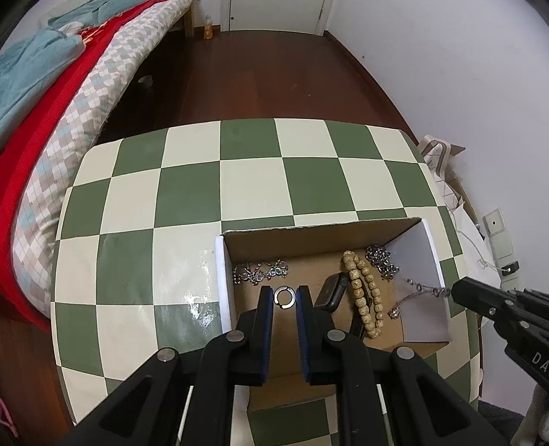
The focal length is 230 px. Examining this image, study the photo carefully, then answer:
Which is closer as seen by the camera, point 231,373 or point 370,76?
point 231,373

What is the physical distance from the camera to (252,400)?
0.117 metres

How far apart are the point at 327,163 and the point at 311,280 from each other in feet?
0.498

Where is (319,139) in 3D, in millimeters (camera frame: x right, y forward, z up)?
(62, 295, 117)

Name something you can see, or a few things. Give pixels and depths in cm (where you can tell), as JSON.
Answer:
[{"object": "open cardboard box", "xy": [317, 234], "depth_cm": 17.6}, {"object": "green-and-cream checkered table", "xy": [193, 189], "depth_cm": 24.1}, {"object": "black smartwatch", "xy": [332, 290], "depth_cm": 18.0}, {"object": "chunky chain", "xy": [382, 259]}, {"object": "bed", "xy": [60, 130]}, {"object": "thin silver necklace", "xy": [420, 289]}]

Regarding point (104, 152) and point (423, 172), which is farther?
point (423, 172)

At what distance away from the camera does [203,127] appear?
0.281 meters

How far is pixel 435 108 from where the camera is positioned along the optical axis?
736 millimetres

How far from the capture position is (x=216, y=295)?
198 mm

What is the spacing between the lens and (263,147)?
0.276m

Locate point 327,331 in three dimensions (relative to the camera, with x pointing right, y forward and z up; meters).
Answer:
(0.021, 0.080, -0.043)

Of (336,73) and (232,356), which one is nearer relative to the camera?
(232,356)

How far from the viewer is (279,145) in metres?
0.280

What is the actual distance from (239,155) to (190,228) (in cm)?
10.8

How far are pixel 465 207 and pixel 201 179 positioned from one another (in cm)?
90.4

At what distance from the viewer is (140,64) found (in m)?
0.489

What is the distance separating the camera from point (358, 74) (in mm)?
1259

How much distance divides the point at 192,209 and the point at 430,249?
0.239m
